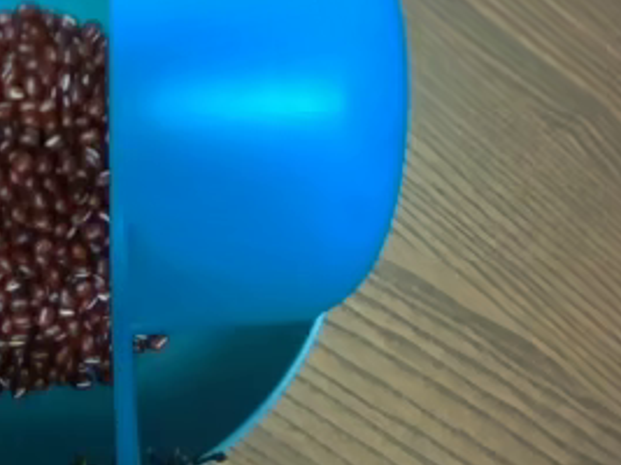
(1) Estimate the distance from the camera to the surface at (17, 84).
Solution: About 23.0 cm from the camera.
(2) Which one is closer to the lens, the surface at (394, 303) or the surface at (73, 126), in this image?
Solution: The surface at (73, 126), by the look of it.
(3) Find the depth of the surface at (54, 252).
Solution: I'd estimate 23.2 cm.
